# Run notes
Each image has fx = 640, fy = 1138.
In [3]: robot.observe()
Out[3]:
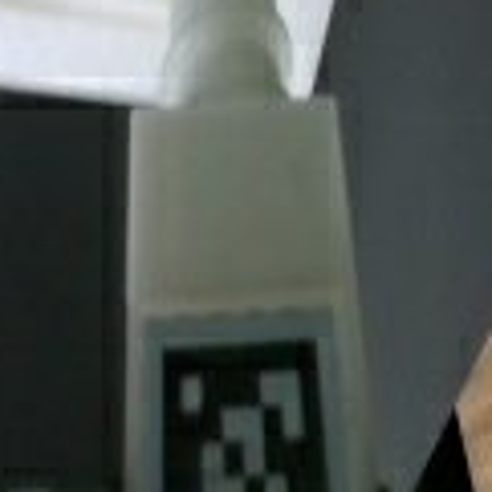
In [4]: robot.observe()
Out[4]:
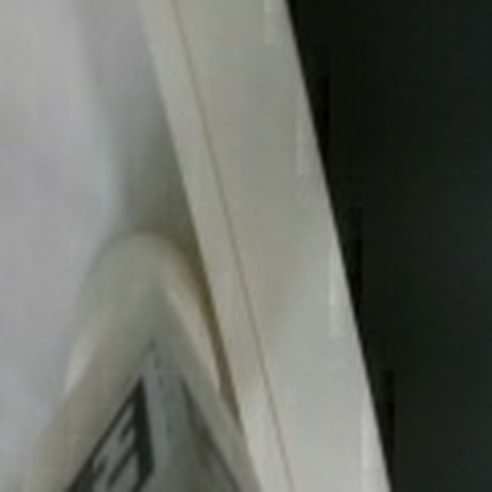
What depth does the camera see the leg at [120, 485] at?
8.7 centimetres
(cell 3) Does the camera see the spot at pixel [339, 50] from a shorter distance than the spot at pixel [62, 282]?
yes
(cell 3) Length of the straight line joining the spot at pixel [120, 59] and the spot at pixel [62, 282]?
11.7 centimetres
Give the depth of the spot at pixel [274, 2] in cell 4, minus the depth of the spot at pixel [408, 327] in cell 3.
-24.1 centimetres
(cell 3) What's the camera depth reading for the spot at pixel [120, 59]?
22.3 centimetres
